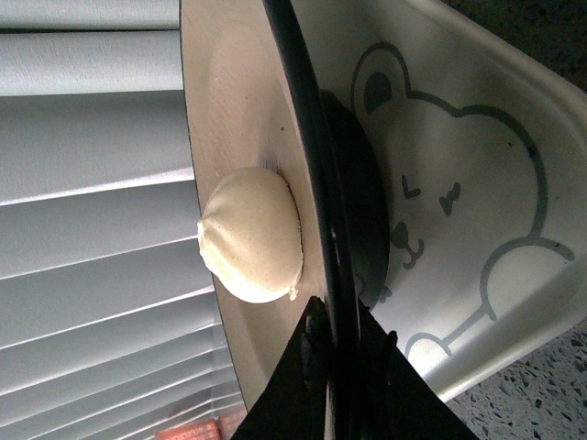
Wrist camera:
| farther one between the spot at pixel (x=397, y=325) and the spot at pixel (x=545, y=220) | The spot at pixel (x=397, y=325) |
| measured depth of the spot at pixel (x=391, y=109) | 12.4 cm |
| the spot at pixel (x=334, y=89) observed depth | 15.5 cm |
| measured depth of the spot at pixel (x=472, y=211) | 10.0 cm |
| distance camera to the spot at pixel (x=379, y=386) | 6.6 cm |
| distance camera to the spot at pixel (x=385, y=185) | 13.6 cm |
| estimated 3D distance, the spot at pixel (x=334, y=89) to the spot at pixel (x=545, y=220) | 10.1 cm |
